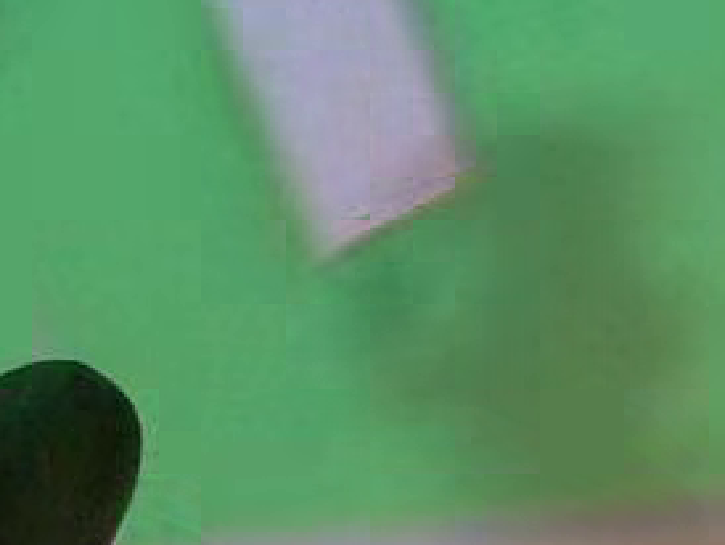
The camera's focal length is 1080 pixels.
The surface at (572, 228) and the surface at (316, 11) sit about 102 millimeters from each other.
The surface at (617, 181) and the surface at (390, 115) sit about 72 millimeters from each other.
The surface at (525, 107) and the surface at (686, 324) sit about 90 millimeters from each other.
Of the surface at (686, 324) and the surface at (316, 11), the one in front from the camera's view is the surface at (316, 11).
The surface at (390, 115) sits 281 millimeters from the camera.
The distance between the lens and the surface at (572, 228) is 318 millimeters.
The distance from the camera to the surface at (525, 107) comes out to 298 millimeters.
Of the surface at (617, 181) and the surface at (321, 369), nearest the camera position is the surface at (617, 181).
